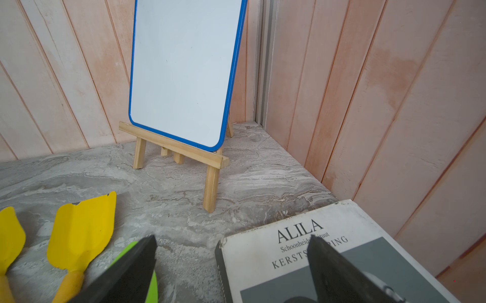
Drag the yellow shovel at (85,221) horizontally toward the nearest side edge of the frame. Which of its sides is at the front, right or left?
left
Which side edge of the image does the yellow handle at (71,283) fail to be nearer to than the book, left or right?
right
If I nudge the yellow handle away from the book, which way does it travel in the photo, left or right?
left
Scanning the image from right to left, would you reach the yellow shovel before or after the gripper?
after
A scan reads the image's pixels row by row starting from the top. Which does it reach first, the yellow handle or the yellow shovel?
the yellow shovel
